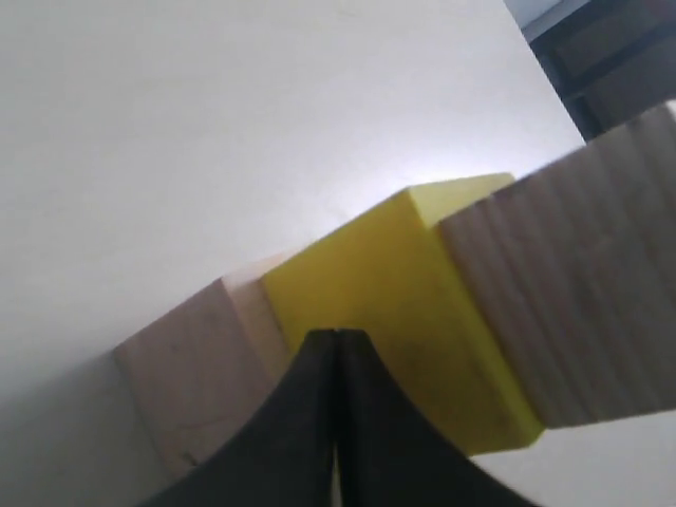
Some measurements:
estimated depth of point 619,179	3.3 inches
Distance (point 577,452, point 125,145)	15.1 inches
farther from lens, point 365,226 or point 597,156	Point 365,226
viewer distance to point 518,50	29.3 inches
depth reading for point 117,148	9.1 inches
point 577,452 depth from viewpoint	15.8 inches
